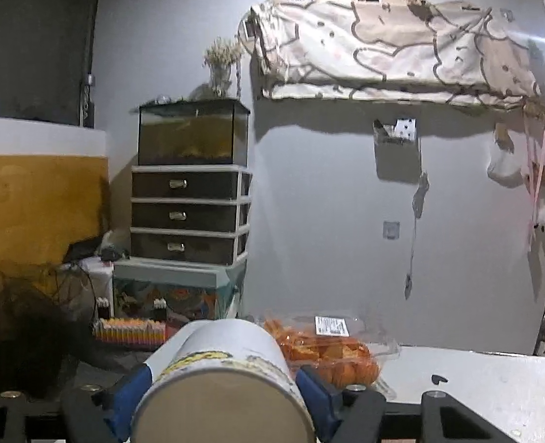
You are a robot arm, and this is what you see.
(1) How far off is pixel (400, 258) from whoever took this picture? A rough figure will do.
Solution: Roughly 117 cm.
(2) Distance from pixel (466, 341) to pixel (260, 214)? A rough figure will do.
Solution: Roughly 86 cm.
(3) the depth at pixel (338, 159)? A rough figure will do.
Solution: Roughly 118 cm.
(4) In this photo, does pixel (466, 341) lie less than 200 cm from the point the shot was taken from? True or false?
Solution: True.
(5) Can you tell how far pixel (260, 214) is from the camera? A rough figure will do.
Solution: Roughly 124 cm.
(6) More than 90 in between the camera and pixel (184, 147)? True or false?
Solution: False.
